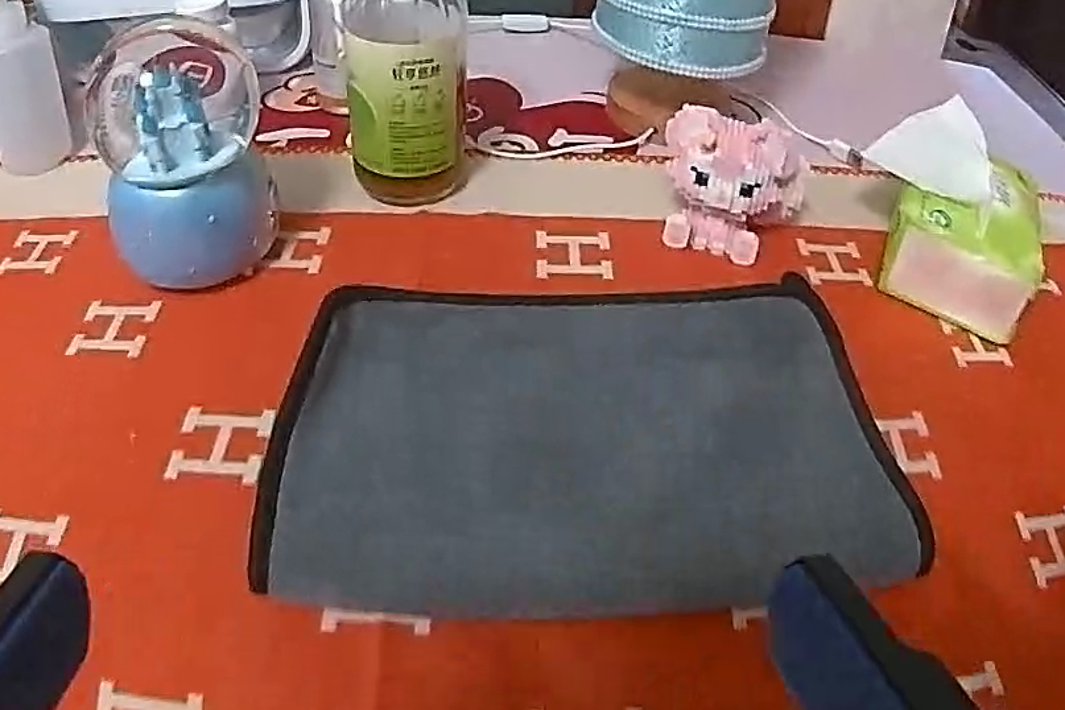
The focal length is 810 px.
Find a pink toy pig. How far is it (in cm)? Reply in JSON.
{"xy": [730, 177], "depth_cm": 44.7}
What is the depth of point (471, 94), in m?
0.630
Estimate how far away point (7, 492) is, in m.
0.360
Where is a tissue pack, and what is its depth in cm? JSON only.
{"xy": [961, 243], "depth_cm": 40.0}
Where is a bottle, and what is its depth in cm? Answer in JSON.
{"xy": [407, 58], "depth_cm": 43.9}
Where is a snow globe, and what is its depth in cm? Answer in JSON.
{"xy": [189, 170], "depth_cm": 42.4}
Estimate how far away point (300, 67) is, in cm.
66.3
